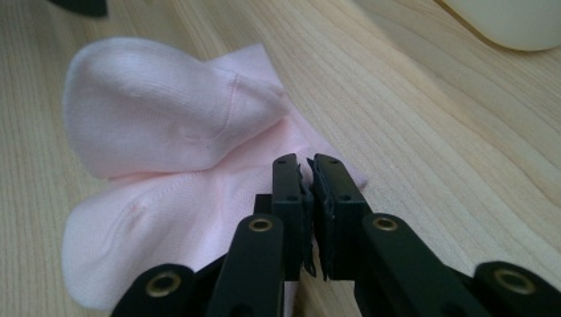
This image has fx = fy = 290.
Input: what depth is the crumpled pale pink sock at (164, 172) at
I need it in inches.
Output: 4.0
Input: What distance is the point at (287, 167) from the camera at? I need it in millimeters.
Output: 88
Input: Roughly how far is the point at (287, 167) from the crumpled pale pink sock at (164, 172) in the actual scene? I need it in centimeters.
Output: 4.5
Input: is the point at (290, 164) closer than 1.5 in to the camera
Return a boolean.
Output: false
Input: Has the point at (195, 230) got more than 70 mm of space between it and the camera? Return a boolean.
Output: true
